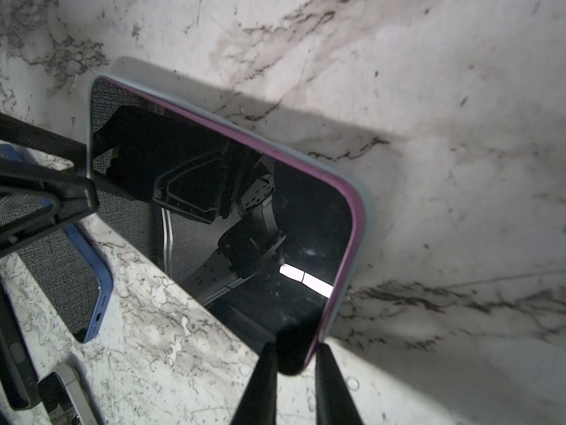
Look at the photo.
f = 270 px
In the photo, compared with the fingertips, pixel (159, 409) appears lower.
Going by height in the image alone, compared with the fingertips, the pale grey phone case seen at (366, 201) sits higher.
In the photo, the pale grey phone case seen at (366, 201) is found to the right of the gripper.
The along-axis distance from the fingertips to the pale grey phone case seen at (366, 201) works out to 0.019 metres.
